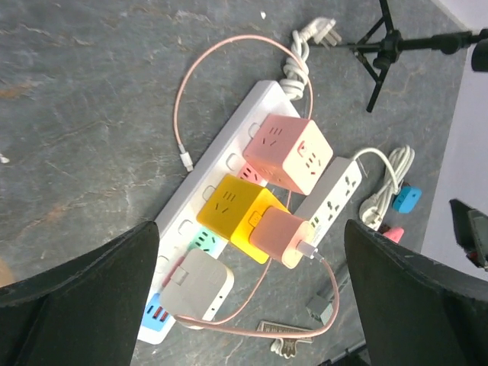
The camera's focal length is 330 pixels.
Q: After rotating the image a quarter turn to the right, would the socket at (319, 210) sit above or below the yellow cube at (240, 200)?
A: below
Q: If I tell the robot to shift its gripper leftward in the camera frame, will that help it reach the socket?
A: no
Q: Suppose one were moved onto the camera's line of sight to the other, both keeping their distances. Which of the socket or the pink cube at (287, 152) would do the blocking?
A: the pink cube
